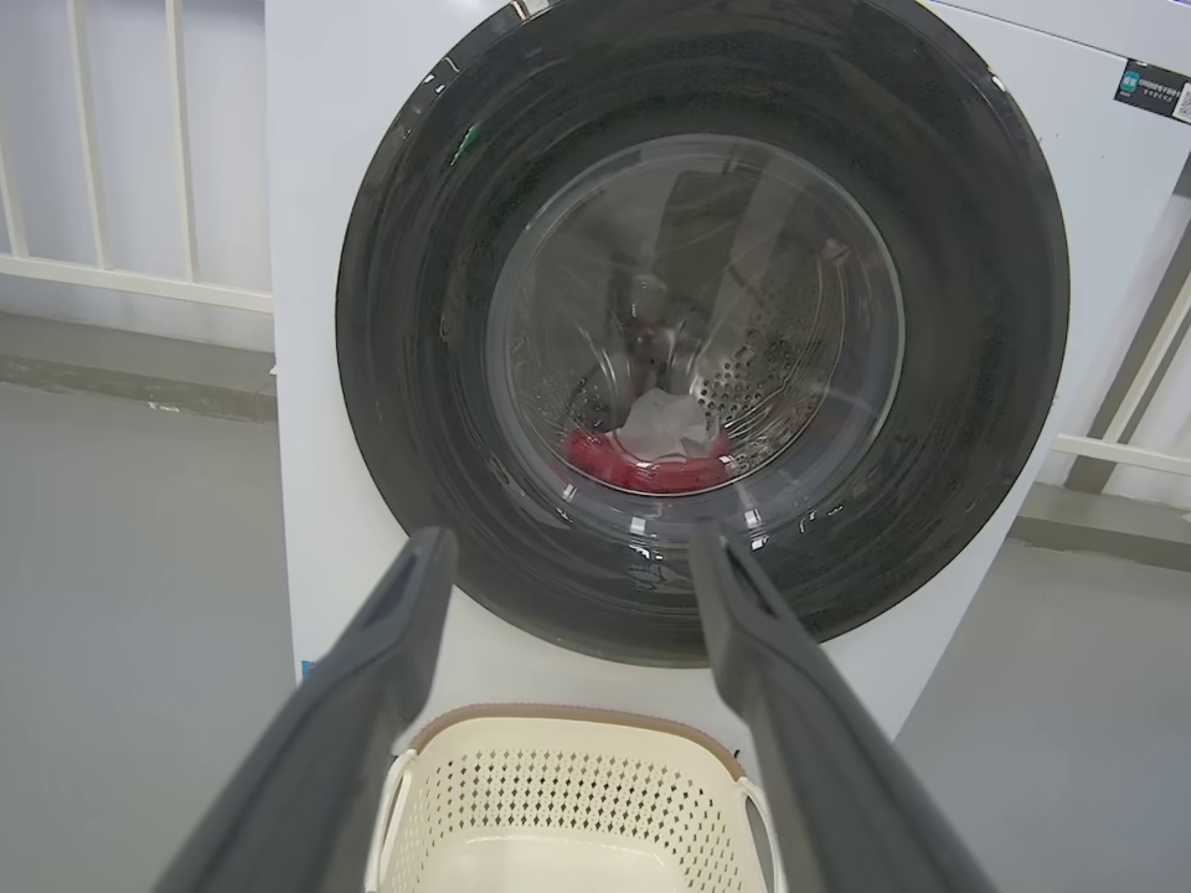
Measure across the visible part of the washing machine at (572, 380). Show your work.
Actual span ~ 55.6 cm
Endpoints: (278, 380), (1081, 380)
Apparent span = 1081 - 278 = 803 px
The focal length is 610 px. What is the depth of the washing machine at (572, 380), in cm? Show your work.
Distance from the camera = focal length * actual span / apparent span = 610 * 55.6 / 803 = 42.2 cm
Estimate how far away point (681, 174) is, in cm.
37.3
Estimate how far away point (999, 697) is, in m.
0.806
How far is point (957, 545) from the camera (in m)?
0.422
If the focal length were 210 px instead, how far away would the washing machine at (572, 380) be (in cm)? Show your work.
Distance from the camera = focal length * actual span / apparent span = 210 * 55.6 / 803 = 14.5 cm
